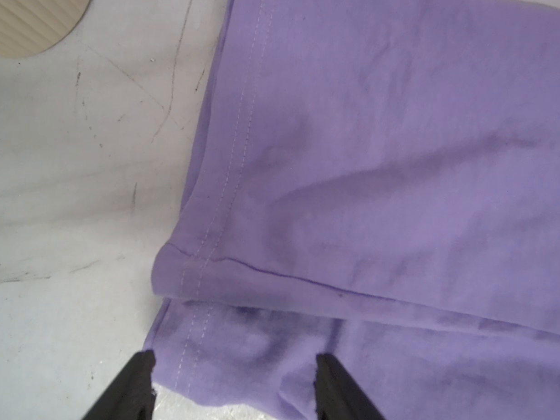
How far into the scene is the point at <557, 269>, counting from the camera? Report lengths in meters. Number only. 0.172
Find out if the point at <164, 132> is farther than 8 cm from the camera yep
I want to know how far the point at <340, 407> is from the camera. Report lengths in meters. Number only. 0.077
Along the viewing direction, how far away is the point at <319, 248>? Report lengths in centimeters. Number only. 15.8
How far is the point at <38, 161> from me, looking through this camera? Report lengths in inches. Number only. 6.1
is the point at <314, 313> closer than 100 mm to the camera nope
